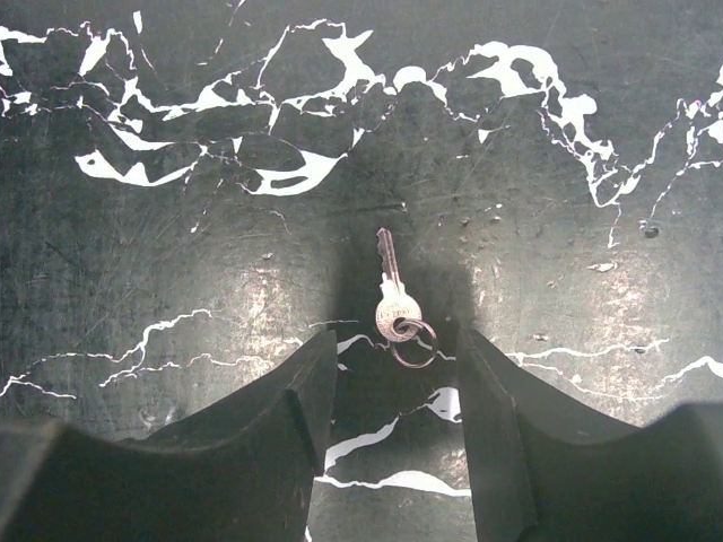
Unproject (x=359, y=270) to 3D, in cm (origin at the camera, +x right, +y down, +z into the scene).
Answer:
(0.0, 0.0, 15.3)

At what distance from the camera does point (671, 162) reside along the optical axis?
0.15 m

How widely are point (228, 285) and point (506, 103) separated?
0.336ft

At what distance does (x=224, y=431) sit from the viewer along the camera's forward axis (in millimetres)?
74

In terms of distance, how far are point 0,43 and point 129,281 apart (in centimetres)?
8.0

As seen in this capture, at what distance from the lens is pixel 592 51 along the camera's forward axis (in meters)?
0.14

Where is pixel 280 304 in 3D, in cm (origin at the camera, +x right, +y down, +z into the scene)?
(-2.5, 1.0, 15.5)

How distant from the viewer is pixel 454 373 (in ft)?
0.50

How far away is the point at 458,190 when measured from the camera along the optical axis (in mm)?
150

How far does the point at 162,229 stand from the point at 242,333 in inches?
1.58

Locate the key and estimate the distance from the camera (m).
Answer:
[391, 297], 0.152 m

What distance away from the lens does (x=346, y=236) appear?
153mm

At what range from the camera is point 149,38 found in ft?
0.50

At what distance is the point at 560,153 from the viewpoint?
0.15 m

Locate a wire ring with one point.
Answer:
(412, 346)

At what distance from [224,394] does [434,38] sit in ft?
0.42
